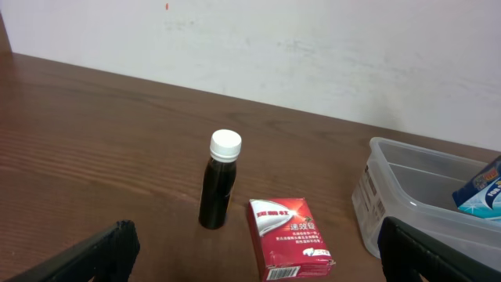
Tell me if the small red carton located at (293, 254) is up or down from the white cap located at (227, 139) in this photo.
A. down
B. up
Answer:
A. down
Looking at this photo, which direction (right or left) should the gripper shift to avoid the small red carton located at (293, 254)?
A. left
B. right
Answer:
A. left
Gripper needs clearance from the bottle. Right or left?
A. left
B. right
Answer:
B. right
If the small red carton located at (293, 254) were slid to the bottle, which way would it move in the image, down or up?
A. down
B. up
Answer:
B. up
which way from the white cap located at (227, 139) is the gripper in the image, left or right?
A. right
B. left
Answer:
A. right
